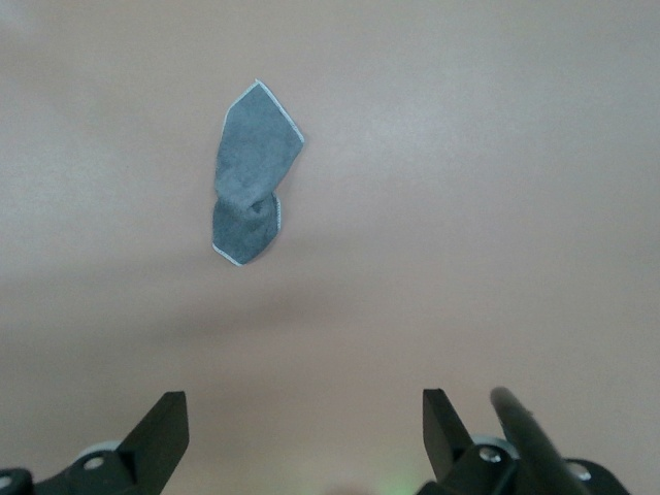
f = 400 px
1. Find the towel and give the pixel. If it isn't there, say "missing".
(x=251, y=169)
